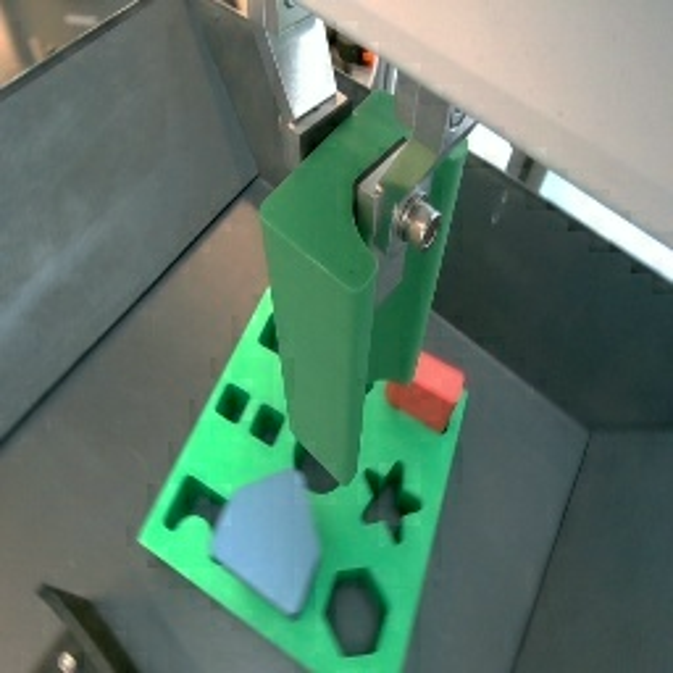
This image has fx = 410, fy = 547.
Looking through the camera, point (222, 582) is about 33.6 cm away.
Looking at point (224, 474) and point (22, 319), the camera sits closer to point (224, 474).
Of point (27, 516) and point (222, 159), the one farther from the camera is point (222, 159).
